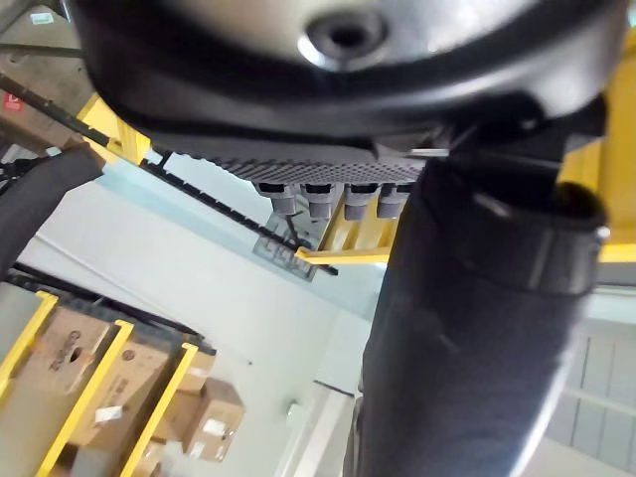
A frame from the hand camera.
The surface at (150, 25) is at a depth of 42 millimetres.
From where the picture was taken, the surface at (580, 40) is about 39 millimetres away.
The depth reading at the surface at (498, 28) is 39 millimetres.
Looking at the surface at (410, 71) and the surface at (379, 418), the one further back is the surface at (379, 418).
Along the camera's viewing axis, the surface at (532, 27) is 39 millimetres out.
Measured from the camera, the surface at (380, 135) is 51 millimetres away.
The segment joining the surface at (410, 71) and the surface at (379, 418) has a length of 67 millimetres.
